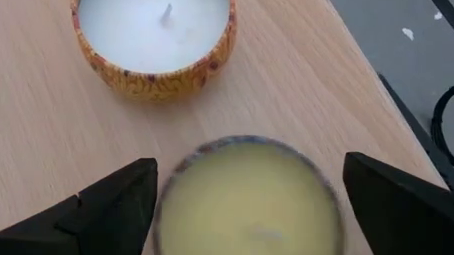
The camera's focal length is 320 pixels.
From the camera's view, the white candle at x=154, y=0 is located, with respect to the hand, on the left.
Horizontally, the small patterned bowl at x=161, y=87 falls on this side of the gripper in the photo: left
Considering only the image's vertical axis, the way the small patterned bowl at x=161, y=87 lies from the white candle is down.
